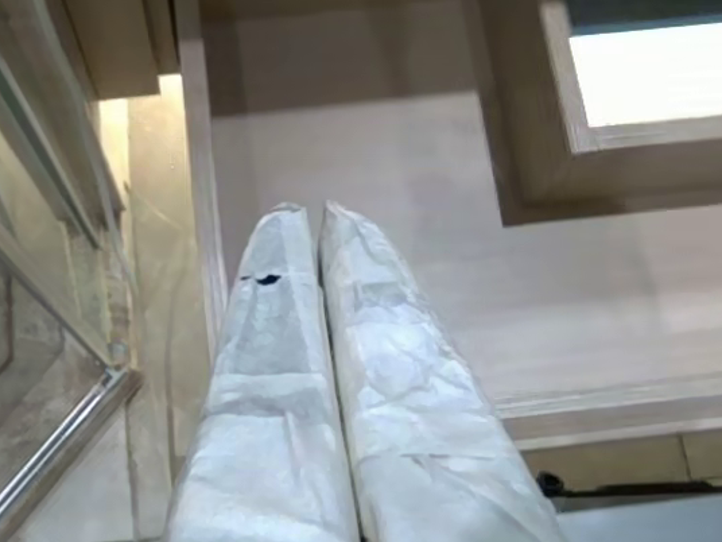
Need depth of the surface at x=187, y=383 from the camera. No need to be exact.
0.53 meters.
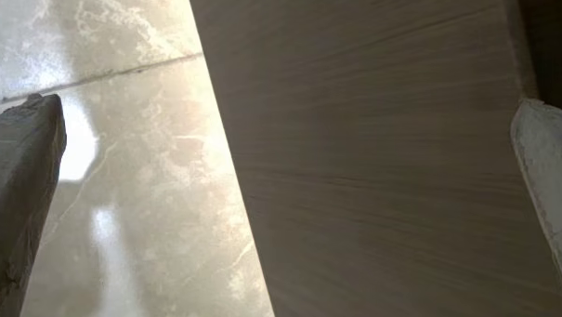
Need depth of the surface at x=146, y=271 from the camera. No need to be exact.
0.58 meters.
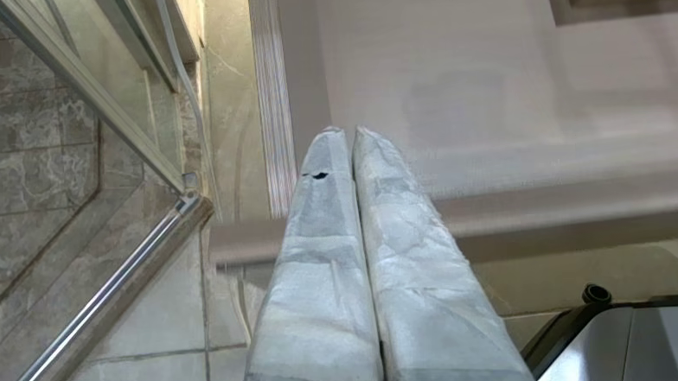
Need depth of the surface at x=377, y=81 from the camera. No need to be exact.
0.27 meters.
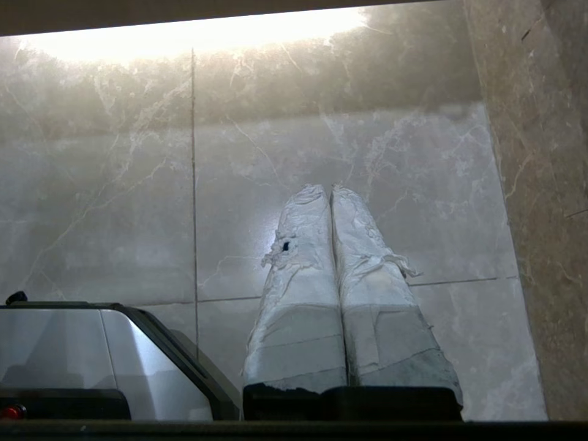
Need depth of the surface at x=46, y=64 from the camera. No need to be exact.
0.82 meters.
